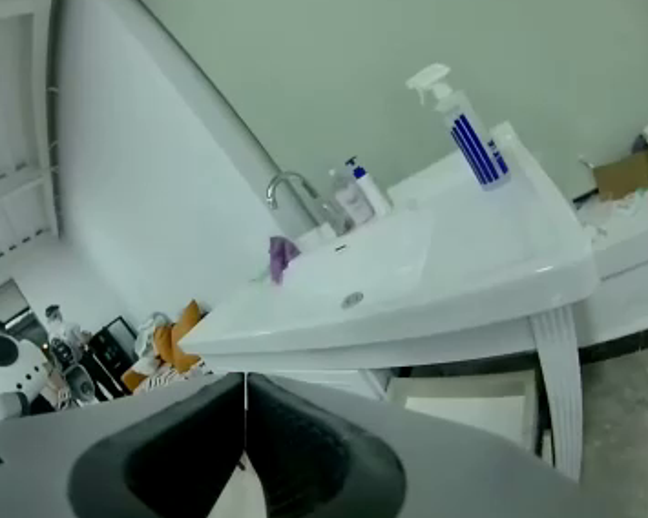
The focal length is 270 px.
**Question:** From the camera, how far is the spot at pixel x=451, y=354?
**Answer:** 0.381 m

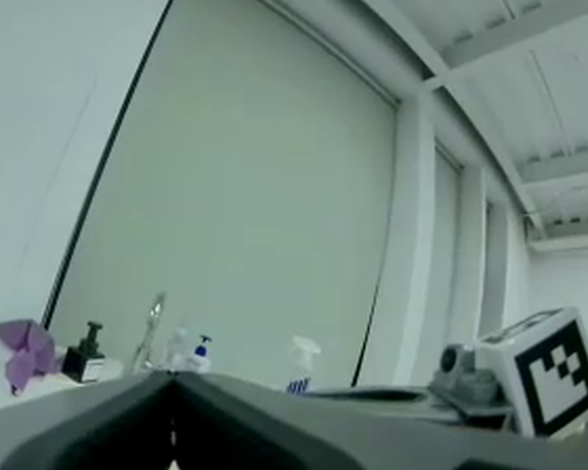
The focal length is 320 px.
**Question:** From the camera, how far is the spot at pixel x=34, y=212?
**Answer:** 0.581 m

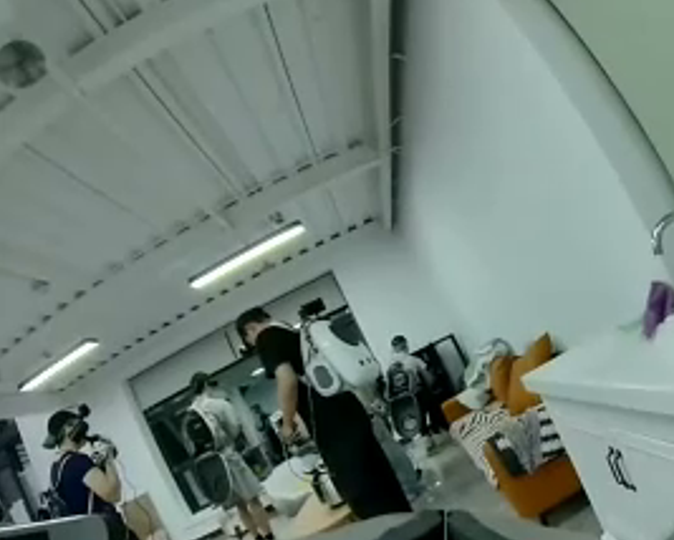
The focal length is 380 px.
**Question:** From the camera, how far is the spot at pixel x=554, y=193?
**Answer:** 1.320 m

